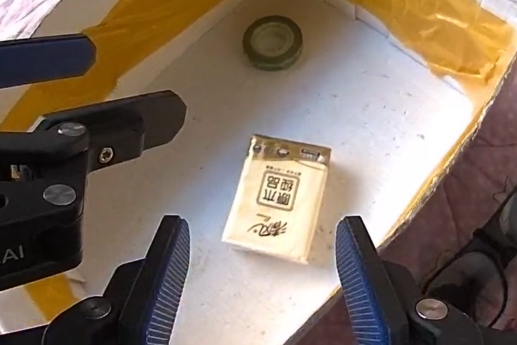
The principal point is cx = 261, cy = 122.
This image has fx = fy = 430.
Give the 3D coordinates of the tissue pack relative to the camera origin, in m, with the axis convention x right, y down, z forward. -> (0.013, 0.052, 0.260)
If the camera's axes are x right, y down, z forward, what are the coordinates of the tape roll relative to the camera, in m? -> (0.012, -0.060, 0.337)
